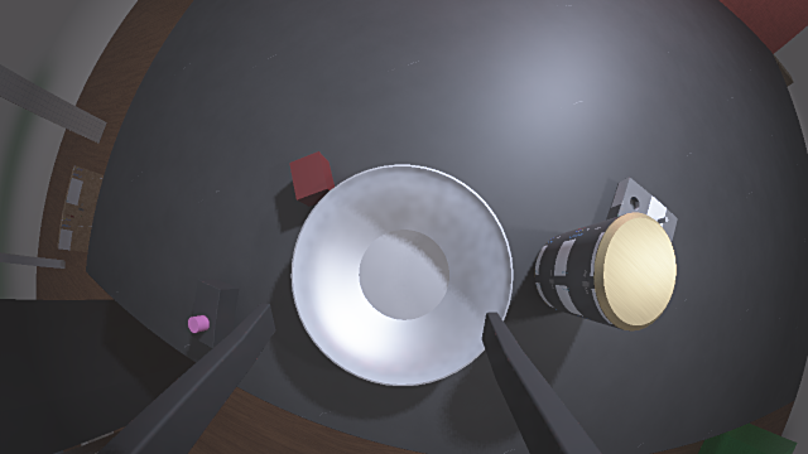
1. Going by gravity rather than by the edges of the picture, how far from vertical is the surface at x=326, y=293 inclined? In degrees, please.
50 degrees.
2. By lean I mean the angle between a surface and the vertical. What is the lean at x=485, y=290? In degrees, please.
47 degrees.
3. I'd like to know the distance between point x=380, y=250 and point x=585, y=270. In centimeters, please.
16.7 cm.
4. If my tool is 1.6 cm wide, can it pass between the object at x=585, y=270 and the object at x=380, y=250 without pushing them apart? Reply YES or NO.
YES.
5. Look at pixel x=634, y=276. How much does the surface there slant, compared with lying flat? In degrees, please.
0 degrees.
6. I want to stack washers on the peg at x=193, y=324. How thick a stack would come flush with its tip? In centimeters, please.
1.6 cm.
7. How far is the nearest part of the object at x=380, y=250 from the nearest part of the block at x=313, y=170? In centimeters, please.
1.7 cm.
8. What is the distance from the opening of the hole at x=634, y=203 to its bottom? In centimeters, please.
0.7 cm.
